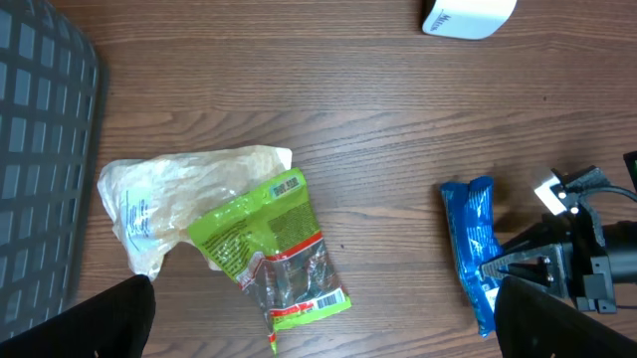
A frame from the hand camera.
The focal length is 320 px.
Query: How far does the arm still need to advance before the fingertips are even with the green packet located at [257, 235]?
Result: Roughly 23.4 cm
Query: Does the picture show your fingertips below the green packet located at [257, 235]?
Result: Yes
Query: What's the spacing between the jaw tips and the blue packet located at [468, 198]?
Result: Roughly 31.1 cm
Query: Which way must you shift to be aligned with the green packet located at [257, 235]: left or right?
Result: Left
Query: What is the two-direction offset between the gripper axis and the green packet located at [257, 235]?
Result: Left: 7.2 cm / down: 14.7 cm
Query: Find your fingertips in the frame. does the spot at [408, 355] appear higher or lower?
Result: Lower
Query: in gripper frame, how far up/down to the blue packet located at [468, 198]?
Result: Down: 10.4 cm
